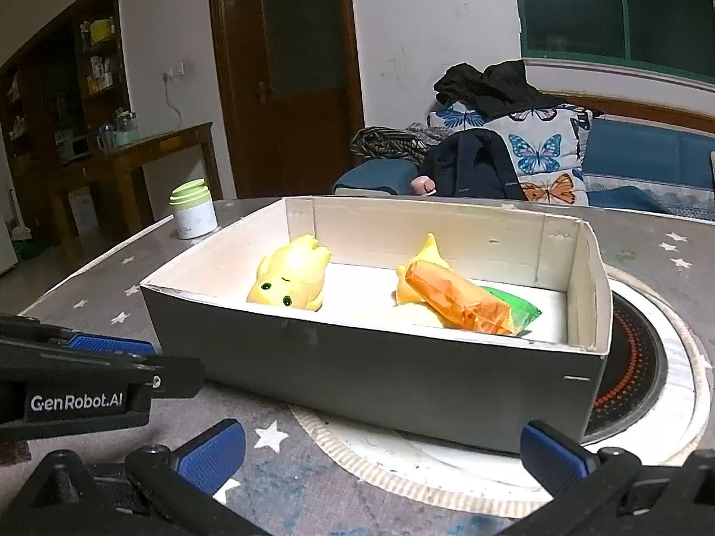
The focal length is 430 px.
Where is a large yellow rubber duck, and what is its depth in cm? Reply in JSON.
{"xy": [406, 294], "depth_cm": 23.8}
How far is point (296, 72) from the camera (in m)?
2.134
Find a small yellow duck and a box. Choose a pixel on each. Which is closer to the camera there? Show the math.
Small yellow duck: at (291, 274), depth ≈ 30.3 cm
Box: at (454, 385), depth ≈ 19.9 cm
Compare the depths: 19.9 < 30.3
Closer to the camera: box
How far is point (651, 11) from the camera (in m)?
1.644
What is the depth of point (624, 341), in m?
0.286
